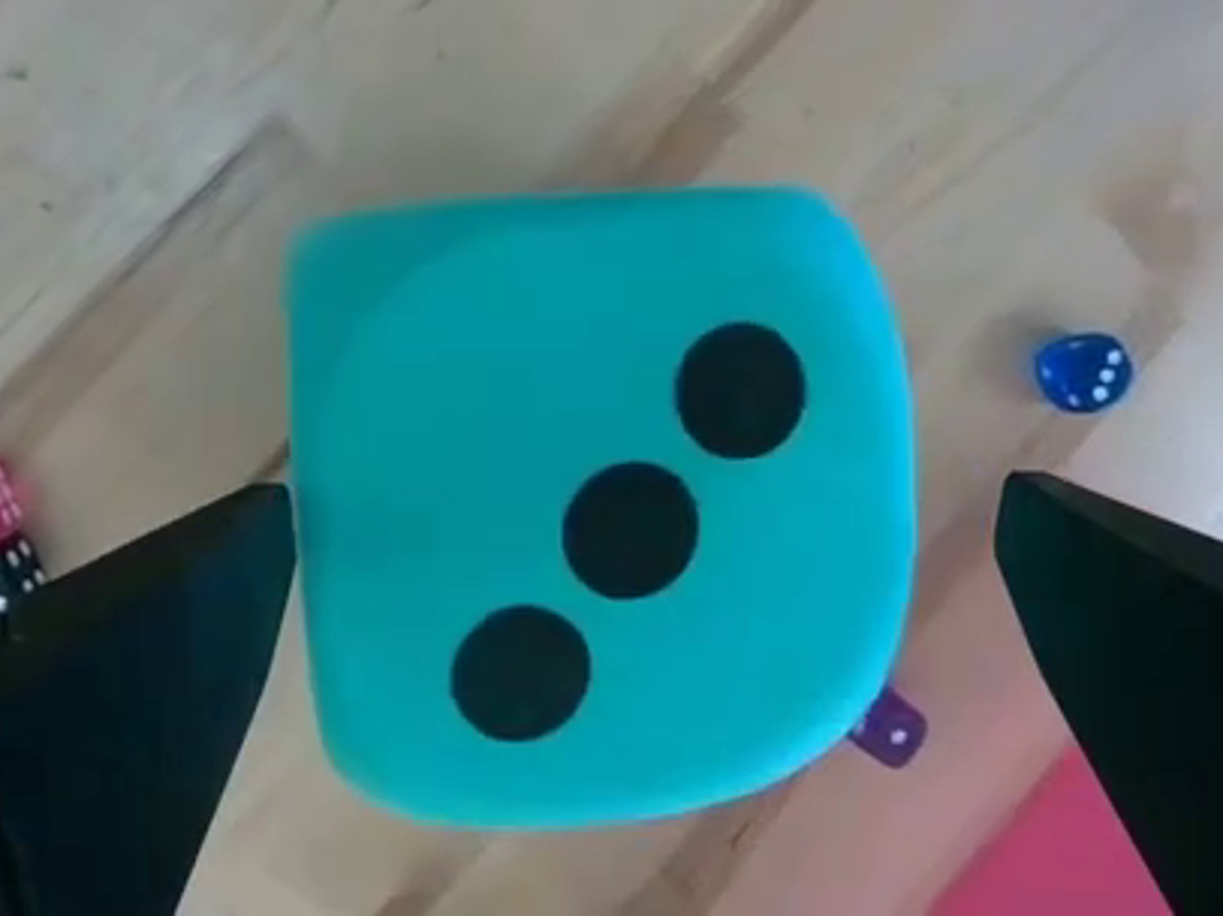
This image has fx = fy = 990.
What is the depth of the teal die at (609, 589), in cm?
12.1
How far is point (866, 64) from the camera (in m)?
0.203
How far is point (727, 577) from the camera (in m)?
0.119
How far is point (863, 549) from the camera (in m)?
0.122
